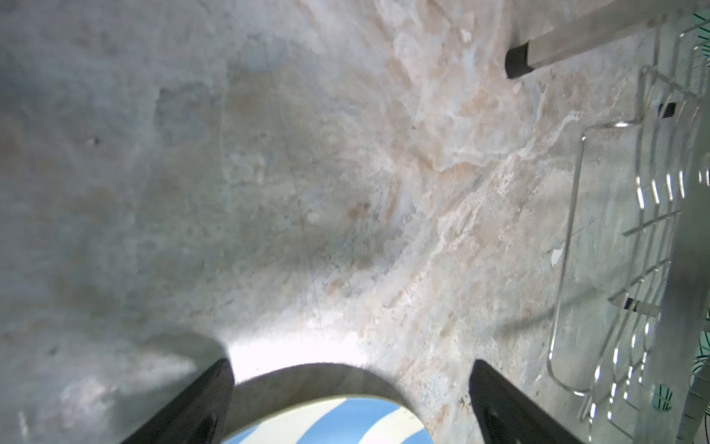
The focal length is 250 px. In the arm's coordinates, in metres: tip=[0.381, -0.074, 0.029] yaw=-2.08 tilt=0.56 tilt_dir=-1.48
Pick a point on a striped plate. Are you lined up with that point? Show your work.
Striped plate: pixel (344, 420)
Where the gripper would land: (323, 337)
Offset right in the image ~ 0.007 m
Offset up in the image ~ -0.039 m
Image right, in the arm's axes = (cos(yaw), sin(yaw)) = (cos(-2.08), sin(-2.08)) = (-0.487, -0.873)
Image up, in the arm's axes = (-sin(yaw), cos(yaw)) = (0.873, -0.487)
Move = offset right * image right + offset up * image up = 0.007 * (-0.487, -0.873) + (-0.039) * (0.873, -0.487) = (-0.037, 0.013) m
New position = tip + move = (0.381, -0.074) + (-0.037, 0.013) = (0.344, -0.061) m
Length of the move = sqrt((-0.037)**2 + 0.013**2) = 0.039 m
Lined up (within 0.02 m)? 0.039 >= 0.02, so no
